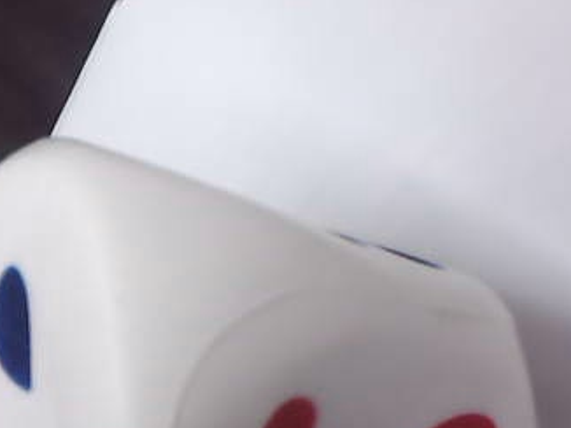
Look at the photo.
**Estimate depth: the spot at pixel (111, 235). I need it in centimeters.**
10.8 cm.

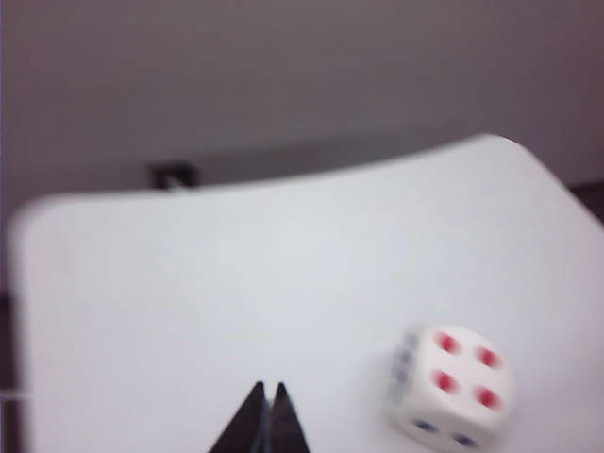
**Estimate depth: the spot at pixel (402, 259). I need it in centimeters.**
51.2 cm.

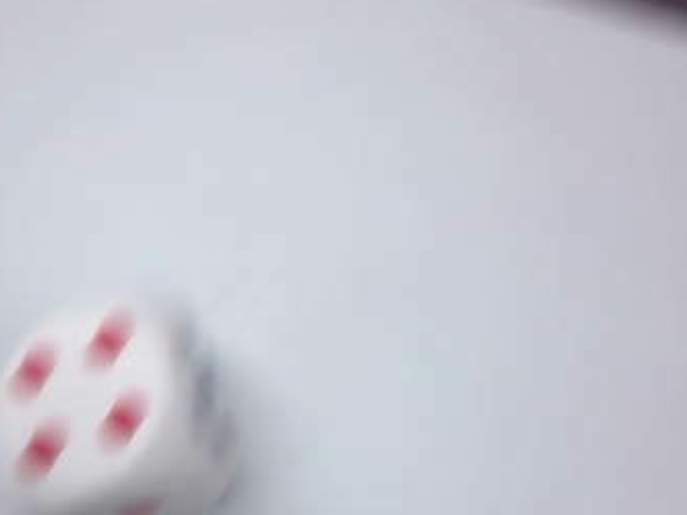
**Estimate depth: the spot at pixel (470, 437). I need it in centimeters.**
42.5 cm.

